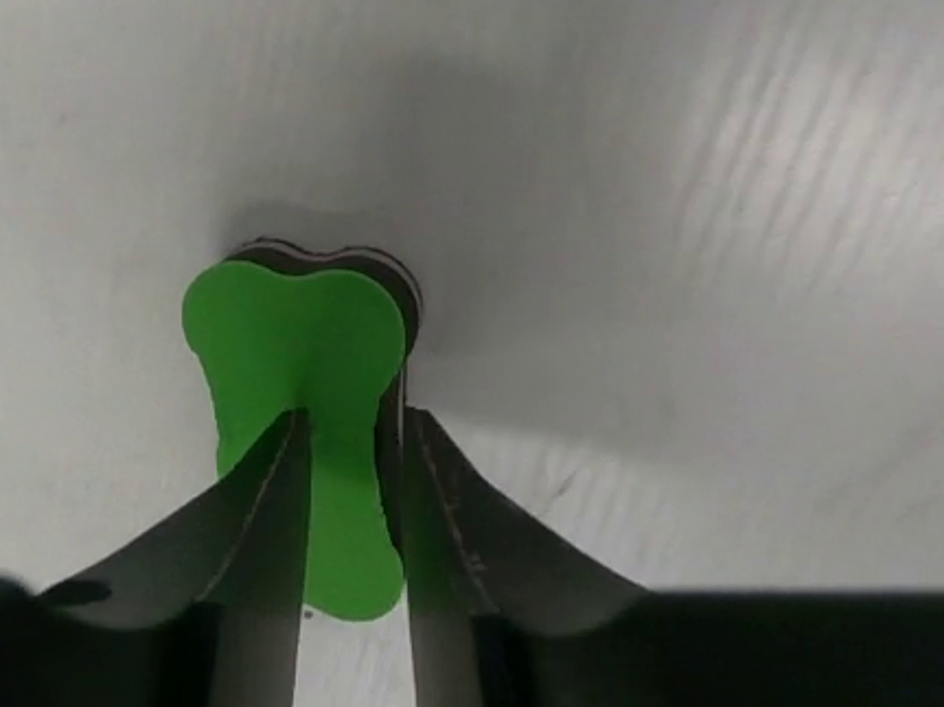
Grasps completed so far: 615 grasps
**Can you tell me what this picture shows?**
A green, bone-shaped object with dark and light layers beneath it lies on a pale surface, with two dark gripper fingers reaching over it.

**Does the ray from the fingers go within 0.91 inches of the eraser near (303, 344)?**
Yes

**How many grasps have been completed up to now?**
So far, 615 grasps have been completed.

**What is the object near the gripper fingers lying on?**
A pale, whitish surface

